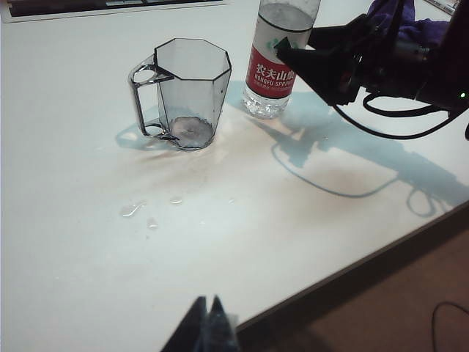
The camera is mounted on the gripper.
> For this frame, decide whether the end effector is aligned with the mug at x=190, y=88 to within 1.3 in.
Nope
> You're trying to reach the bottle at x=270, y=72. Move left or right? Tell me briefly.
Right, no doubt.
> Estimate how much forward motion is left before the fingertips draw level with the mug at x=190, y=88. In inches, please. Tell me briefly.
It's 11 in.
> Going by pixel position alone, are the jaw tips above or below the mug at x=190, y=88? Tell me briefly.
The jaw tips appear below the mug at x=190, y=88 in the frame.
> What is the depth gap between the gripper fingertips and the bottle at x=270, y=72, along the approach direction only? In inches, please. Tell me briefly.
Still 14 in.
